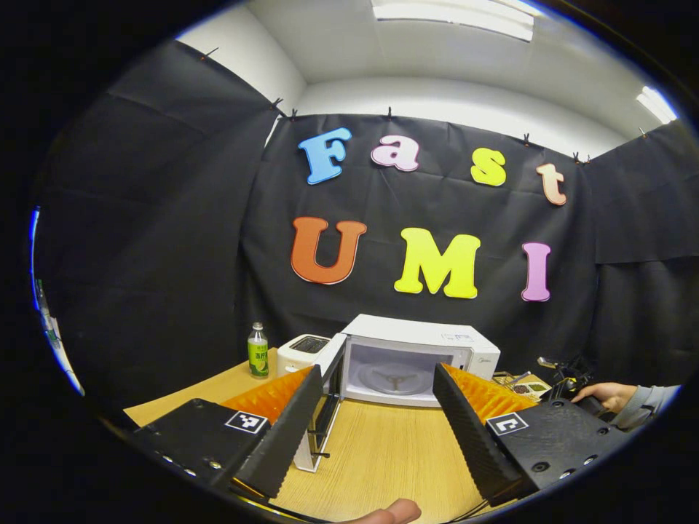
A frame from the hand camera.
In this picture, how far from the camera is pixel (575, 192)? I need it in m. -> 0.692 metres.
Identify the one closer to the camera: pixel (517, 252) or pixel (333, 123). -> Pixel (517, 252).
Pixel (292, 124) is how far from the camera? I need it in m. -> 1.044 metres.
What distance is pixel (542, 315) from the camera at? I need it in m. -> 0.704 metres.
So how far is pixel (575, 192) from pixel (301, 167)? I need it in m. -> 1.384 metres.
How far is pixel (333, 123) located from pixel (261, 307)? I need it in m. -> 1.075 metres.
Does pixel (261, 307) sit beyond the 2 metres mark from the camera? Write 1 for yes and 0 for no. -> 0
